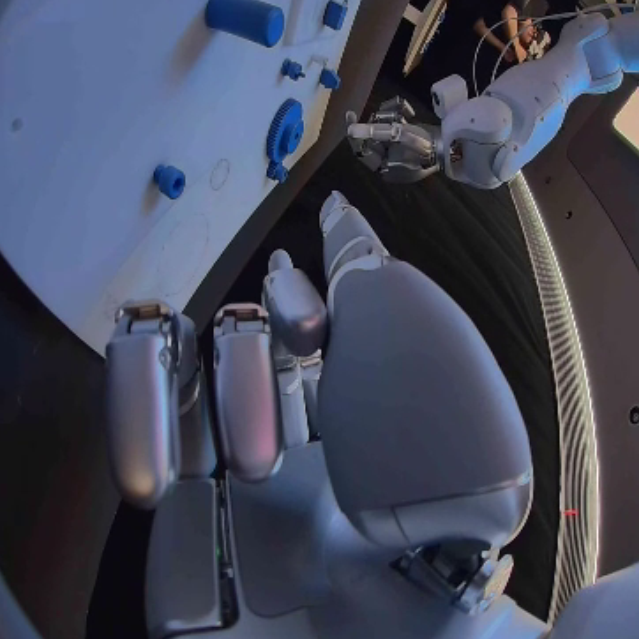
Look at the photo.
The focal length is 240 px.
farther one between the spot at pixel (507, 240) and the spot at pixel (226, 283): the spot at pixel (507, 240)
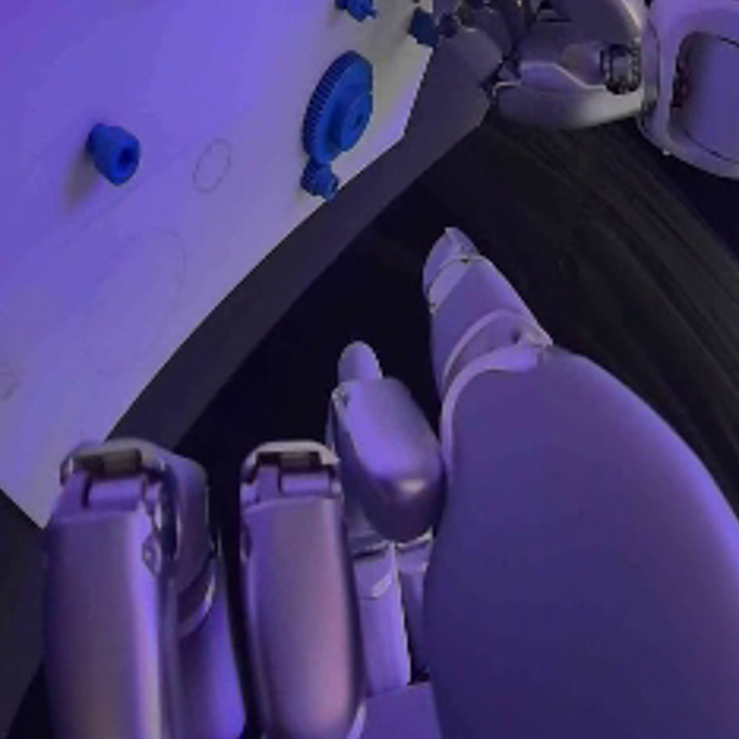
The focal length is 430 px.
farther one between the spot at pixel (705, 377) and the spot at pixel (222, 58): the spot at pixel (705, 377)
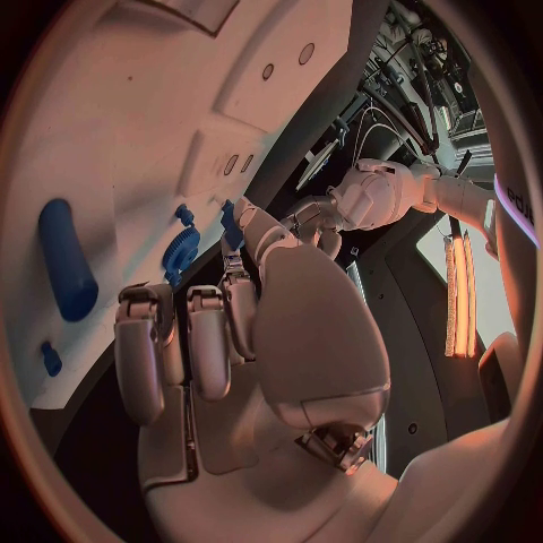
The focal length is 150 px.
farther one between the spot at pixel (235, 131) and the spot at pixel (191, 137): the spot at pixel (235, 131)
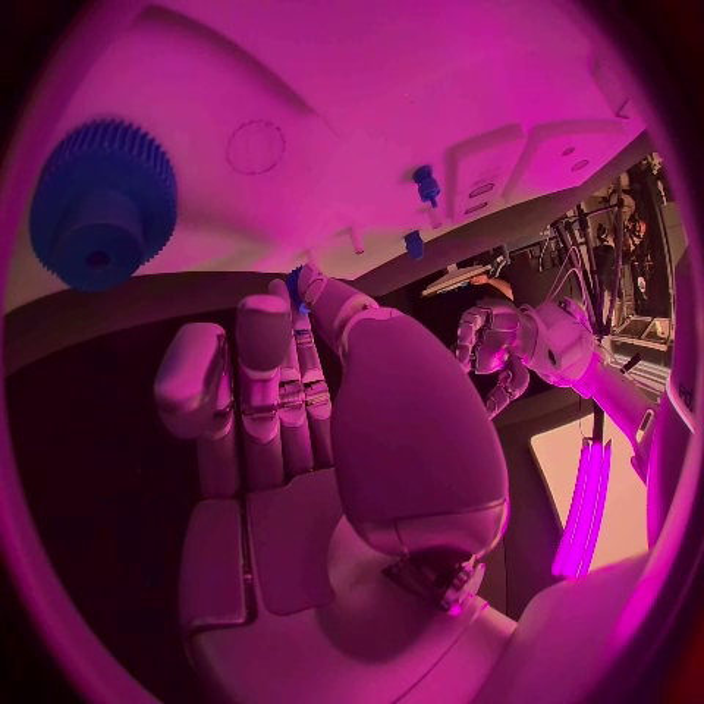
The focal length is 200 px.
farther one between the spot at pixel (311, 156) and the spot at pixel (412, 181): the spot at pixel (412, 181)
